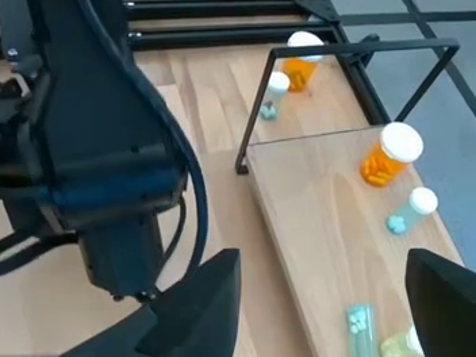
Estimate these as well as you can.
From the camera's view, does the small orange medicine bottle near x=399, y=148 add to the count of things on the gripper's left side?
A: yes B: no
B
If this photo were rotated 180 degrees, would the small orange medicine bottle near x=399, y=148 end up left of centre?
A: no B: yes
B
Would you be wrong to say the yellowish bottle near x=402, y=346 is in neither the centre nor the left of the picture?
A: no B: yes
A
